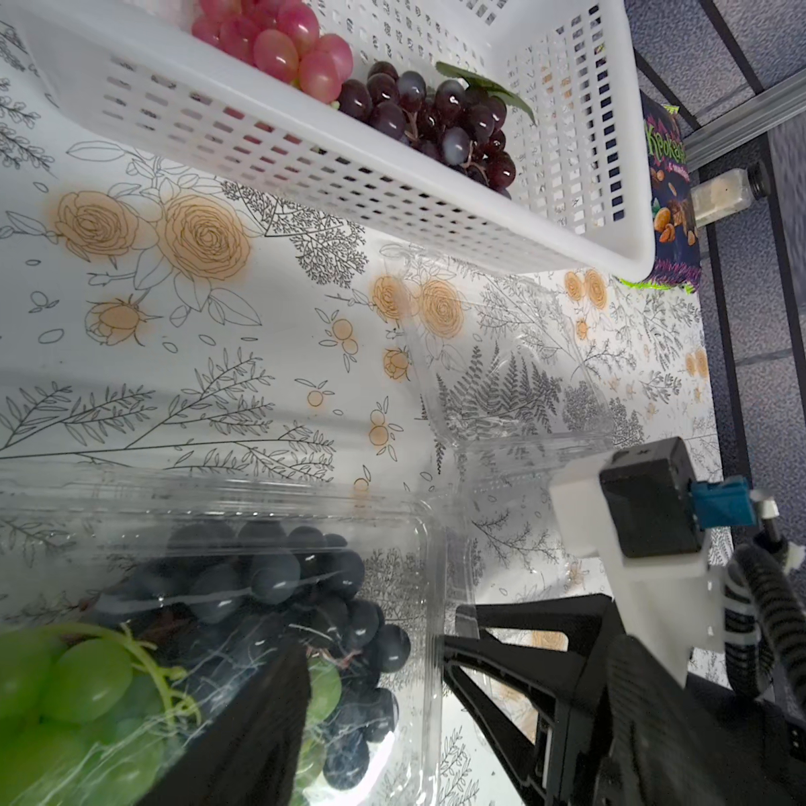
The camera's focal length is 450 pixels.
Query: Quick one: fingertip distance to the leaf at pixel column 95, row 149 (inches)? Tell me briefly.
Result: approx 9.3 inches
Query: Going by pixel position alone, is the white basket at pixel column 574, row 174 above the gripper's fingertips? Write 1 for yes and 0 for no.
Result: 1.
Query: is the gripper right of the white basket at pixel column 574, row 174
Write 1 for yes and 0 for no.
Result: 0
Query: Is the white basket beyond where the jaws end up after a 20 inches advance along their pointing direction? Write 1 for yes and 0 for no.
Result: 0
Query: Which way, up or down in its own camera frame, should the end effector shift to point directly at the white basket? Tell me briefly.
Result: Up, toward the white basket.
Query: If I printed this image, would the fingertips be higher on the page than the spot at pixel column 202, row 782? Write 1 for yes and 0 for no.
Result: 1.
